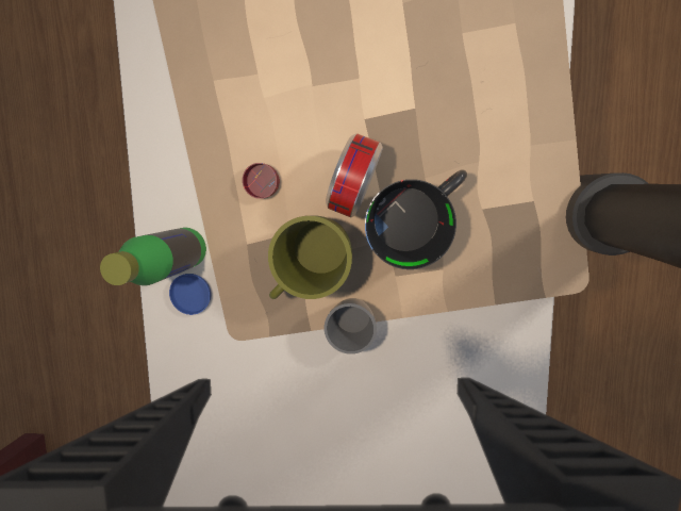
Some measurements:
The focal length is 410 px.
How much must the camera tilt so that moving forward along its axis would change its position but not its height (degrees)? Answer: 79
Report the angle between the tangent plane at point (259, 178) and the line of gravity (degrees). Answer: 90
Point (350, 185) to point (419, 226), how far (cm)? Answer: 12
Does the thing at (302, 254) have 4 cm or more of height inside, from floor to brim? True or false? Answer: true
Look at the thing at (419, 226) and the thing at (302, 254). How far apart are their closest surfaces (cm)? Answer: 2
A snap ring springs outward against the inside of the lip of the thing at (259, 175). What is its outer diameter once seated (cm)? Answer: 4
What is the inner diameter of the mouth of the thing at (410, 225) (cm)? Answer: 9
